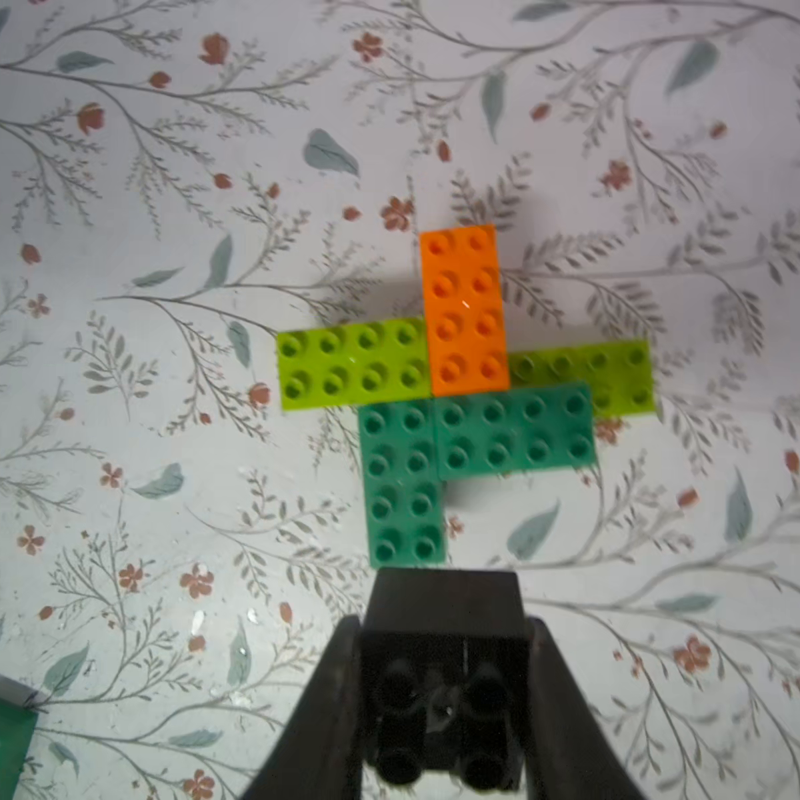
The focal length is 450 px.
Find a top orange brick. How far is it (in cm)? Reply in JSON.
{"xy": [459, 254], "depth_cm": 18.6}
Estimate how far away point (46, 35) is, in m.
0.242
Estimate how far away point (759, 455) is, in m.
0.215
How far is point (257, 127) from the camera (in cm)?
23.4
